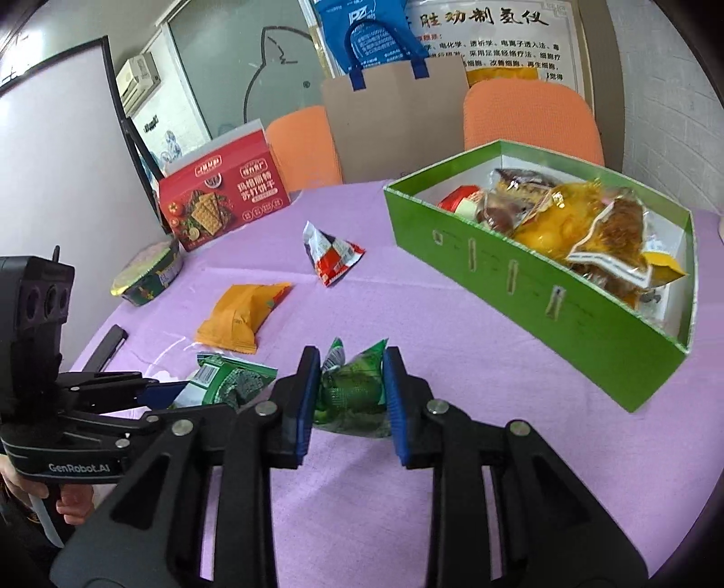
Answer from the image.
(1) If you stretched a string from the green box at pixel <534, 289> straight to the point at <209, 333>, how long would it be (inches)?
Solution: 10.8in
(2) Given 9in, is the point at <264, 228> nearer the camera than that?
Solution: no
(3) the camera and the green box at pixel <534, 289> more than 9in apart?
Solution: no
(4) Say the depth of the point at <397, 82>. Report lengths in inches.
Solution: 23.0in
